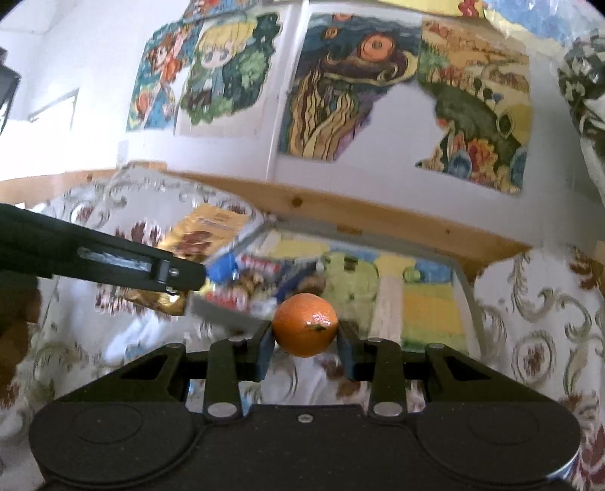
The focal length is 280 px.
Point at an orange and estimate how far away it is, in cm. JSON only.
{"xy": [305, 323], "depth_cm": 13.2}
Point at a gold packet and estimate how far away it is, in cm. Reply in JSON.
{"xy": [208, 229], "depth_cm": 20.2}
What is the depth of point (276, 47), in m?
0.518
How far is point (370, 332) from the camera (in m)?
0.295
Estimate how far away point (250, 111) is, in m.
0.575
